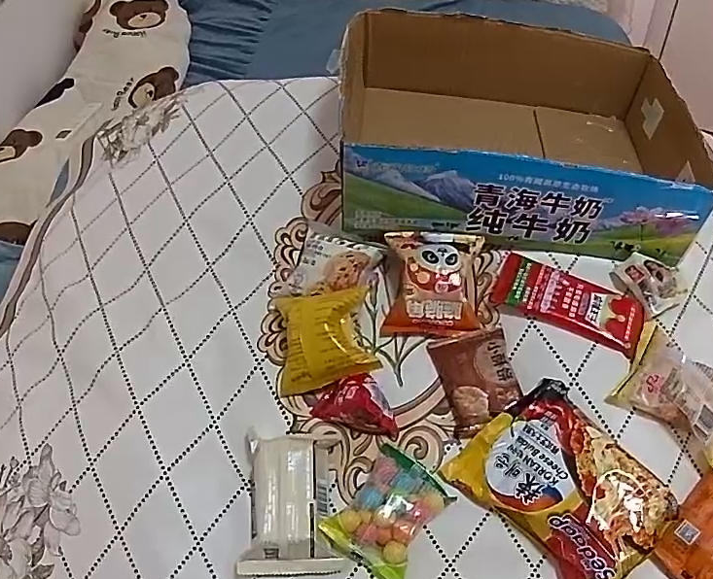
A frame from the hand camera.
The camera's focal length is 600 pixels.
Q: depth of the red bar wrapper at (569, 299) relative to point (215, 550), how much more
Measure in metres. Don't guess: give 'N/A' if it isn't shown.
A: By about 0.091 meters.
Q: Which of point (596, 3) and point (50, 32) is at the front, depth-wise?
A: Point (50, 32) is the nearer one.
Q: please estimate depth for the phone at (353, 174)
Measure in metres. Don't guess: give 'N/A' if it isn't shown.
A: N/A
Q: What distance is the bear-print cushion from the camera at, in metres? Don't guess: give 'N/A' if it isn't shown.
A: It's roughly 1.228 meters from the lens.
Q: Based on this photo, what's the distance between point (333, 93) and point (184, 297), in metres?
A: About 0.291 meters.
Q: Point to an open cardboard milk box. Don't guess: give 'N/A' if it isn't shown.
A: (525, 210)
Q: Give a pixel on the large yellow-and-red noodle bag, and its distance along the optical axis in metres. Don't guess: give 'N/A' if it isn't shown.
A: (564, 496), 0.401 meters
